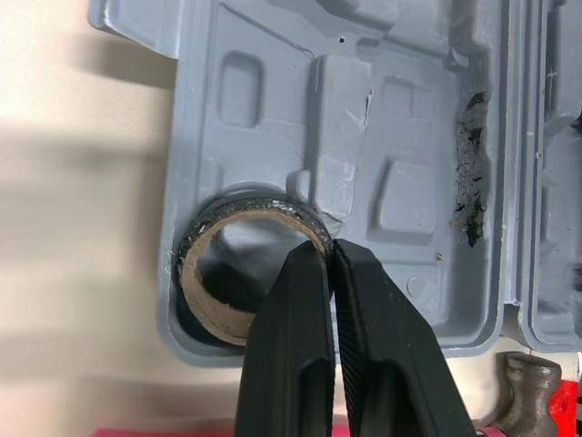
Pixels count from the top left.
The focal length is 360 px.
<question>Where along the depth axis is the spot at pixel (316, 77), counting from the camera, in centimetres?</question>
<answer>11.9 cm.</answer>
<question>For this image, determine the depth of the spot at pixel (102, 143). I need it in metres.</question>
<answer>0.098 m.</answer>
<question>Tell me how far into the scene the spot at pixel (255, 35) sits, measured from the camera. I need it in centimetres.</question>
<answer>11.2 cm.</answer>
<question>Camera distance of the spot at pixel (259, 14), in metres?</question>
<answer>0.113 m.</answer>
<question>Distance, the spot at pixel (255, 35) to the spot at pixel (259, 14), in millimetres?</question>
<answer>7 mm.</answer>
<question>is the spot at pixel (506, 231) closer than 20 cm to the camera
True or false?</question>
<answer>True.</answer>
